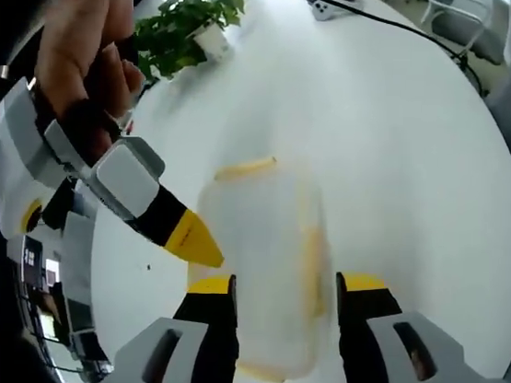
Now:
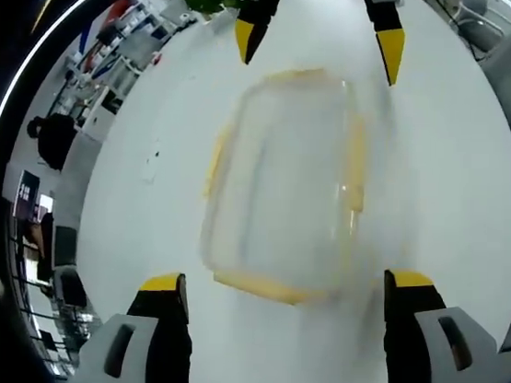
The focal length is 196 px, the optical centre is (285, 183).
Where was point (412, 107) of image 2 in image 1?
[412, 216]
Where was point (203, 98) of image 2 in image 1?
hidden
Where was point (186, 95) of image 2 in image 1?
hidden
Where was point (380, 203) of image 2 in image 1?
hidden
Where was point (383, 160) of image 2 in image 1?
hidden
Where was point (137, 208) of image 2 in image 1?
[146, 316]
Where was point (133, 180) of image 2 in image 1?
[133, 286]
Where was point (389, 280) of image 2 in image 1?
on the gripper
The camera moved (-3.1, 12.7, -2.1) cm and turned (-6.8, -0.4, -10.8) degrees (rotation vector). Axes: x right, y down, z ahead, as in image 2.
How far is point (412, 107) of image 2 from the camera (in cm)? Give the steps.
Match in image 1: (412, 216)
Lens distortion: too large to triangulate
Depth ≈ 18.5 cm
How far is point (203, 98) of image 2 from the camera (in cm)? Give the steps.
Match in image 1: hidden, so can't triangulate
Depth ≈ 31.9 cm
